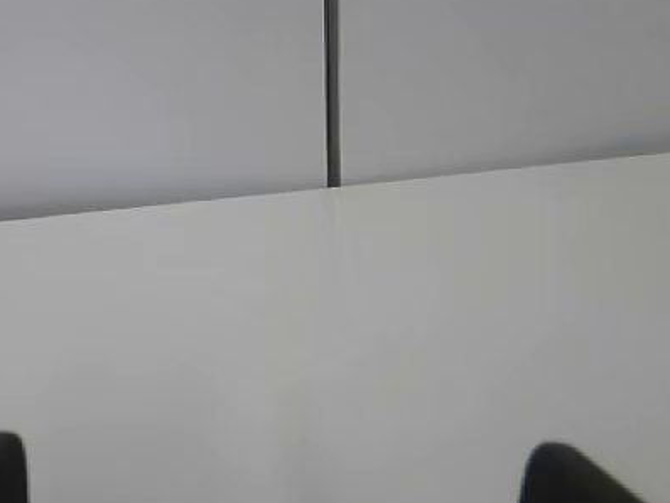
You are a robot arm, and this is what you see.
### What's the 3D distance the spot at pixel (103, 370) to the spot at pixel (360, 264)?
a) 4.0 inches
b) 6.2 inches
b

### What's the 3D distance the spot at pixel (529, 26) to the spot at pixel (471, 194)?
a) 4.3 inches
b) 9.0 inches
a

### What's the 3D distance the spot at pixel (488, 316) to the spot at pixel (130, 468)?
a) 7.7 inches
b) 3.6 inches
a

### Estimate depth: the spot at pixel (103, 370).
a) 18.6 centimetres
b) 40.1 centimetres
b

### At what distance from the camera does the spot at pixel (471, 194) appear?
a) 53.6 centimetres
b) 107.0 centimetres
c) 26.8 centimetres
a

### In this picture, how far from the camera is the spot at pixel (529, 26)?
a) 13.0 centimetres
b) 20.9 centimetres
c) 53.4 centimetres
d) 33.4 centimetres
c

